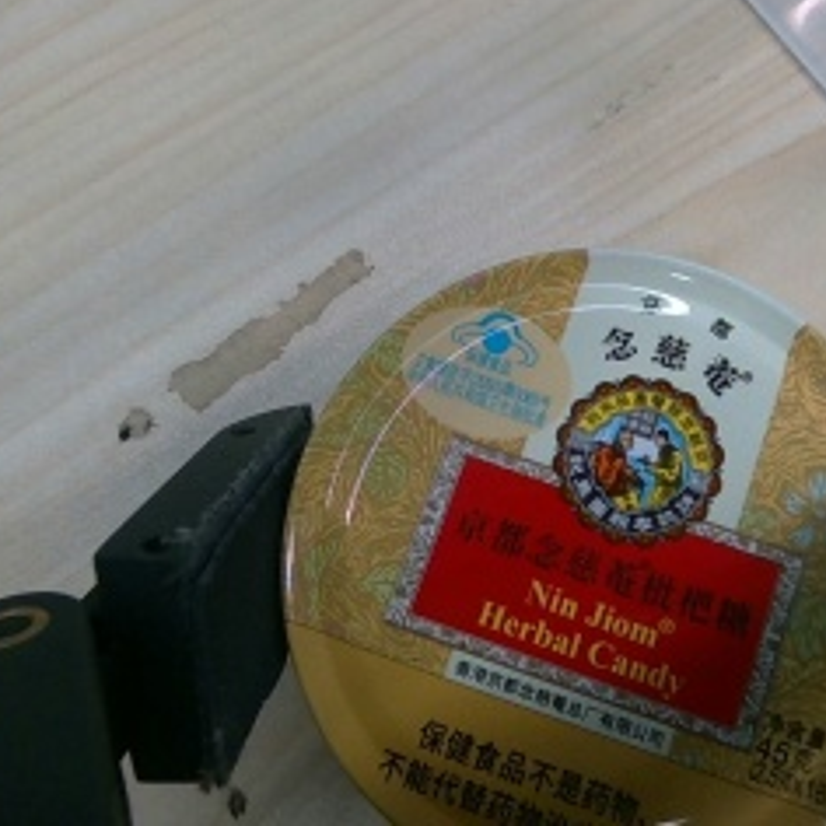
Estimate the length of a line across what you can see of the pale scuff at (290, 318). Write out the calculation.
Actual size ≈ 3.8 cm
Edges: (178, 396), (365, 267)
Size in pixels = √((365 − 178)² + (396 − 267)²) = 227 px
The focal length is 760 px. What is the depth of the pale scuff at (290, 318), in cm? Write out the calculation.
Depth = focal length × actual size ÷ size in pixels = 760 × 3.8 ÷ 227 = 12.7 cm
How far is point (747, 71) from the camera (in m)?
0.143
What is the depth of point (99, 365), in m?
0.125
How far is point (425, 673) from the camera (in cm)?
7.4
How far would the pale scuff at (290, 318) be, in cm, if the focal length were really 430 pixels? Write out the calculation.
Depth = focal length × actual size ÷ size in pixels = 430 × 3.8 ÷ 227 = 7.2 cm
